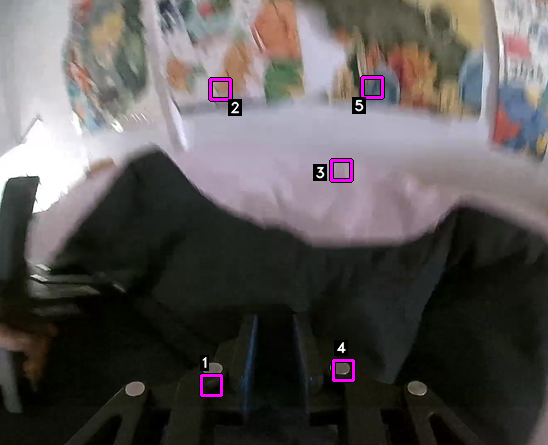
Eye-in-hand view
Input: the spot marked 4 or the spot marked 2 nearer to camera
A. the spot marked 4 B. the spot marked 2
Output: A
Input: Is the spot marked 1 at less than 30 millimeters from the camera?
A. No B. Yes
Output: A
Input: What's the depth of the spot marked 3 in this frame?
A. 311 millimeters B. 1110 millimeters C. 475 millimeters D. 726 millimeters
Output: A
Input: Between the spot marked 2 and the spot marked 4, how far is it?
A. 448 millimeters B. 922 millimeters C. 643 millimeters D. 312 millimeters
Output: A
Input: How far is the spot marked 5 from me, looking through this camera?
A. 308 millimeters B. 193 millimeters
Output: A
